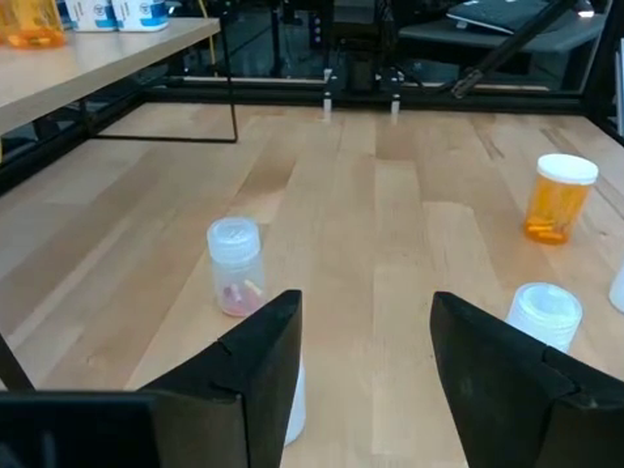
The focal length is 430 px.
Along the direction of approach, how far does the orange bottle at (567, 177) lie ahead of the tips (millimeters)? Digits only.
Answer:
232
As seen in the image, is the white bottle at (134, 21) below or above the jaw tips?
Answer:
above
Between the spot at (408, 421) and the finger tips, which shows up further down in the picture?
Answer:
the spot at (408, 421)
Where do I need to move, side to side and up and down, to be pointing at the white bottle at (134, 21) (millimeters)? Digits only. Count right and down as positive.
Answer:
(-192, -112)
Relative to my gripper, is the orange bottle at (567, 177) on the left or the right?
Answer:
right
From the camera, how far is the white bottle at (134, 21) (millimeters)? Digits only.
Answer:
386
